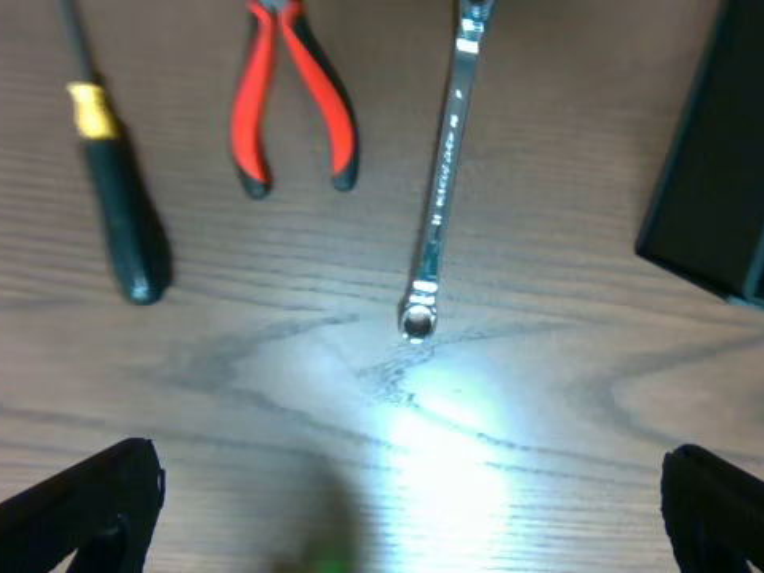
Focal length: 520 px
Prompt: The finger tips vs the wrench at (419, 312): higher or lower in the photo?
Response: lower

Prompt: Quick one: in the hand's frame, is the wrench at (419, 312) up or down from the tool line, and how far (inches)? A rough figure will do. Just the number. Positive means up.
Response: -2

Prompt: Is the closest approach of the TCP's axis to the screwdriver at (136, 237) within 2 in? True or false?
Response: false

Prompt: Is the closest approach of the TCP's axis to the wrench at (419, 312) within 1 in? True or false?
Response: false

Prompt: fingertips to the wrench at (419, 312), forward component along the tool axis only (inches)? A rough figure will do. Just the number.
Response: 6

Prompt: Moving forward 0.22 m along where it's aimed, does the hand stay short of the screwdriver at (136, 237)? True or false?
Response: false

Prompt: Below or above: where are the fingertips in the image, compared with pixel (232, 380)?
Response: below

